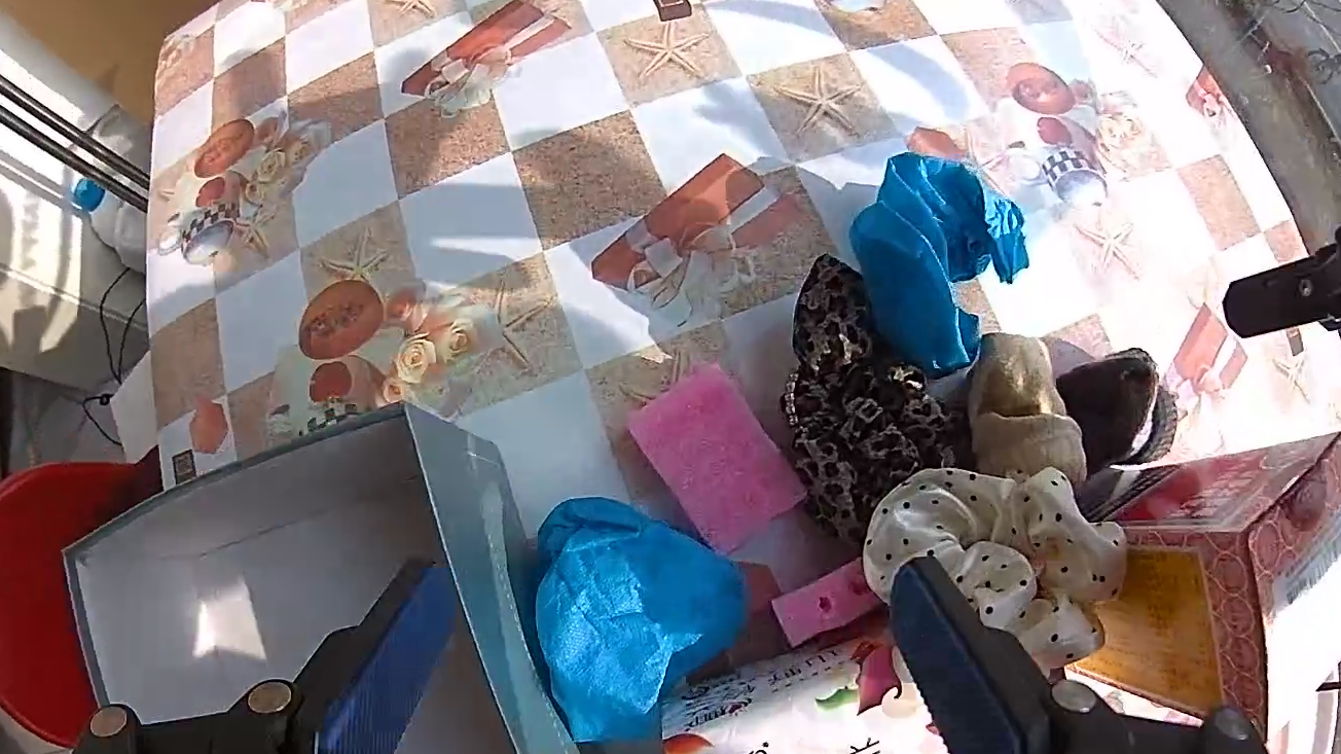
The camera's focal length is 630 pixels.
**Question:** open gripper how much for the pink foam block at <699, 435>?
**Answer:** 1.7 inches wide.

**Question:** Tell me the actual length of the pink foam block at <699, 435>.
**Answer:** 2.6 inches or so.

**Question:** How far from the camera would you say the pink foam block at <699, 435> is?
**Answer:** I'd estimate 10.1 inches.

